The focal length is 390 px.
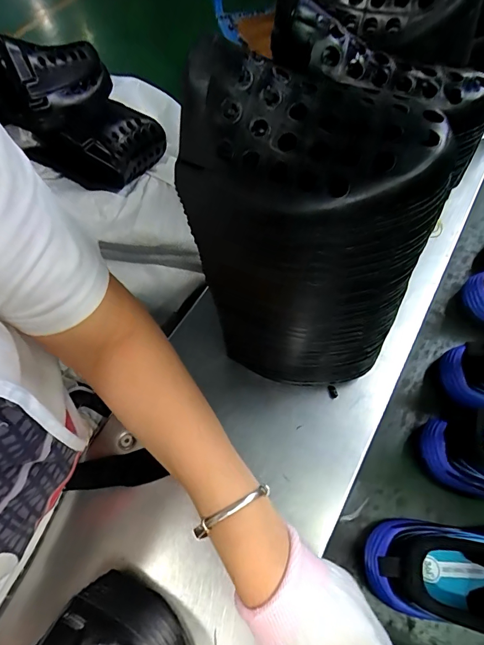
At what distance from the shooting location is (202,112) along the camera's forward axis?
8.02 inches

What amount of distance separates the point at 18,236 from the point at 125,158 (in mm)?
339

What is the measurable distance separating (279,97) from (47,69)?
1.301 ft

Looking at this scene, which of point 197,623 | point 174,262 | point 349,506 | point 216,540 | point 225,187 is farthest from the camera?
point 174,262

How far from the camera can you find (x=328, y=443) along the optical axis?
0.380 meters

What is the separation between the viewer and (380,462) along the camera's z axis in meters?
0.394

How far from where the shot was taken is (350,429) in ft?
1.264

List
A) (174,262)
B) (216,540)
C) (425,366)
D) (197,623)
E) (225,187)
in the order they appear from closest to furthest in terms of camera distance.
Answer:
(225,187) → (216,540) → (197,623) → (425,366) → (174,262)

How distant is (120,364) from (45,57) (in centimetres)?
39.5

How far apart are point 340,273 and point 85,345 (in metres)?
0.185

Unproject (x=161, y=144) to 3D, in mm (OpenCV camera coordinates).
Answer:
(-121, -265, 578)

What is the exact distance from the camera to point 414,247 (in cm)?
23.0

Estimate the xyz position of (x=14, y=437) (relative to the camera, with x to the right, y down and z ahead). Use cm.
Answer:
(-11.2, 5.7, 19.1)

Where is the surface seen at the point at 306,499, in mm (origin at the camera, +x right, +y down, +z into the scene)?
(60, 163, 357)

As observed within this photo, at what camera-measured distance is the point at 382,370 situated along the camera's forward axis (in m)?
0.422

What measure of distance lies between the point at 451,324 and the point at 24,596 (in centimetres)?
53.0

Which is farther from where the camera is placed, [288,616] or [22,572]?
[22,572]

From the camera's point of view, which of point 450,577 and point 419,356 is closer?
point 450,577

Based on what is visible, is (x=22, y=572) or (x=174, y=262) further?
(x=174, y=262)

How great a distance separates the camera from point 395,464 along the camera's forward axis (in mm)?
398

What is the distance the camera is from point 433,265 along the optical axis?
0.488 metres

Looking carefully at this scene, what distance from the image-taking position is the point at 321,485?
0.363 m

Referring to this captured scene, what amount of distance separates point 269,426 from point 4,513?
23.6 centimetres
